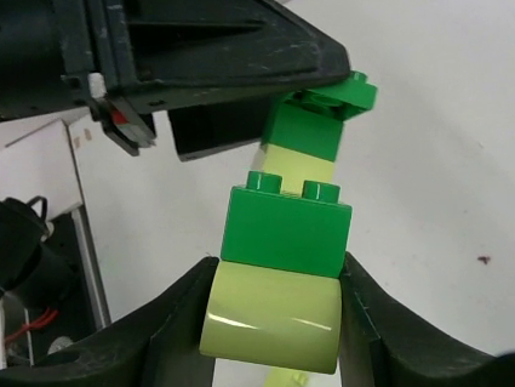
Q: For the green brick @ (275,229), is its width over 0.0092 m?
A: yes
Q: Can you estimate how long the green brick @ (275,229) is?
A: 0.032 m
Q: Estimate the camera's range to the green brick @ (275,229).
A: 0.126 m
